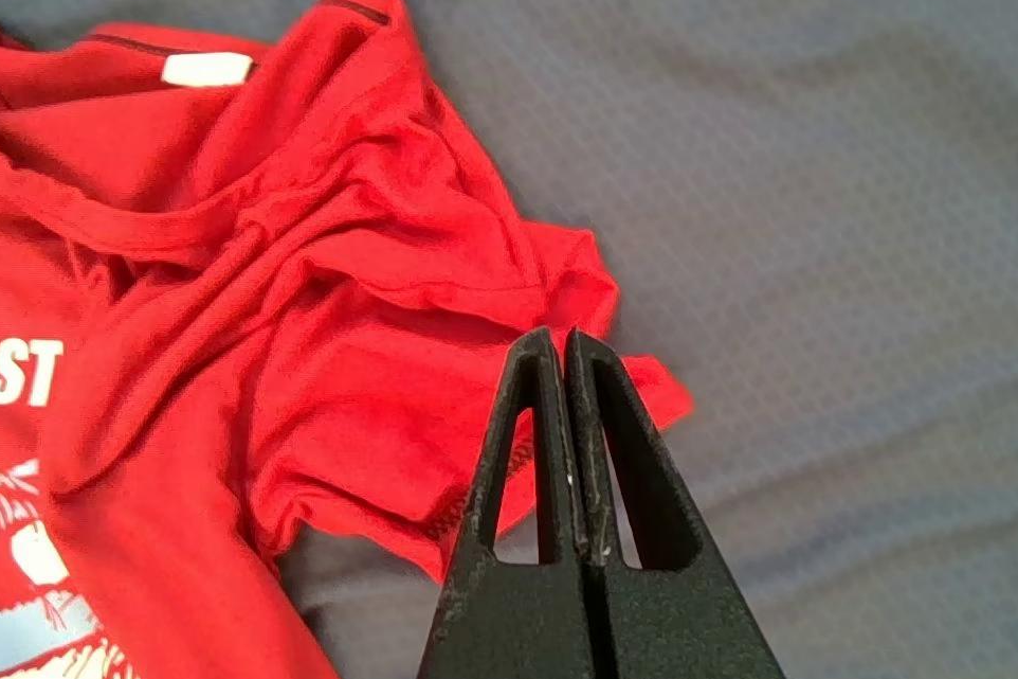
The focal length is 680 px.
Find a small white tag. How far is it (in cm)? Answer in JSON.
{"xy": [194, 70], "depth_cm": 25.6}
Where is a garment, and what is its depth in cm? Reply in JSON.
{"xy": [185, 290], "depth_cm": 24.8}
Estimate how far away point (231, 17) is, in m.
0.268
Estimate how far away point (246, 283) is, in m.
0.247
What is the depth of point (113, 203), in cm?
25.9
